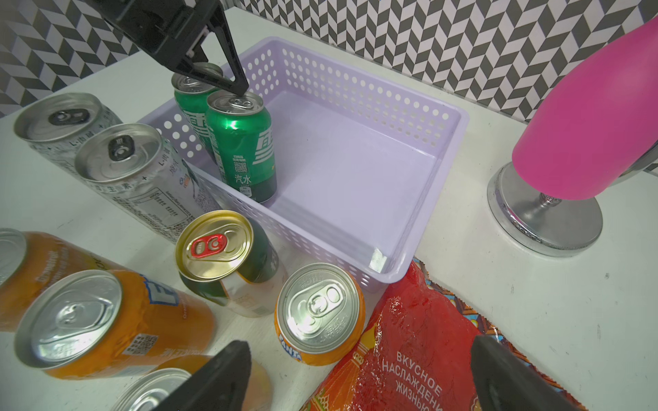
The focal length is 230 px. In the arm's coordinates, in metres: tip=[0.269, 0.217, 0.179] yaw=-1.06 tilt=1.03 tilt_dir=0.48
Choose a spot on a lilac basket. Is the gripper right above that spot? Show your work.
Lilac basket: pixel (366, 139)
Going straight down, the gripper lands at: (345, 353)
Error right in the image: about 0.041 m
Error up in the image: about 0.290 m
Image right, in the arm's axes = (cos(yaw), sin(yaw)) = (cos(-1.06), sin(-1.06)) = (0.489, -0.872)
Image up, in the arm's axes = (-sin(yaw), cos(yaw)) = (0.872, 0.489)
Move = error right * image right + error up * image up = 0.041 * (0.489, -0.872) + 0.290 * (0.872, 0.489) = (0.273, 0.106) m
Target = tip + move = (0.269, 0.217) + (0.273, 0.106) = (0.542, 0.323) m
Length of the move = sqrt(0.273^2 + 0.106^2) = 0.293 m
Lined up (within 0.02 m)? 0.293 >= 0.02, so no
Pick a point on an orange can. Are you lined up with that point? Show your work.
Orange can: pixel (108, 323)
Going straight down, the gripper lands at: (345, 353)
Error right in the image: about -0.144 m
Error up in the image: about 0.012 m
Image right, in the arm's axes = (cos(yaw), sin(yaw)) = (cos(-1.06), sin(-1.06)) = (0.489, -0.872)
Image up, in the arm's axes = (-sin(yaw), cos(yaw)) = (0.872, 0.489)
Move = error right * image right + error up * image up = -0.144 * (0.489, -0.872) + 0.012 * (0.872, 0.489) = (-0.060, 0.131) m
Target = tip + move = (0.269, 0.217) + (-0.060, 0.131) = (0.209, 0.348) m
Length of the move = sqrt((-0.060)^2 + 0.131^2) = 0.144 m
Lined up (within 0.02 m)? 0.144 >= 0.02, so no
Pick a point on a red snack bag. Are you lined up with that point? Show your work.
Red snack bag: pixel (405, 369)
Going straight down, the gripper lands at: (345, 353)
Error right in the image: about 0.056 m
Error up in the image: about -0.007 m
Image right, in the arm's axes = (cos(yaw), sin(yaw)) = (cos(-1.06), sin(-1.06)) = (0.489, -0.872)
Image up, in the arm's axes = (-sin(yaw), cos(yaw)) = (0.872, 0.489)
Move = error right * image right + error up * image up = 0.056 * (0.489, -0.872) + (-0.007) * (0.872, 0.489) = (0.021, -0.052) m
Target = tip + move = (0.269, 0.217) + (0.021, -0.052) = (0.290, 0.165) m
Length of the move = sqrt(0.021^2 + (-0.052)^2) = 0.056 m
Lined up (within 0.02 m)? 0.056 >= 0.02, so no
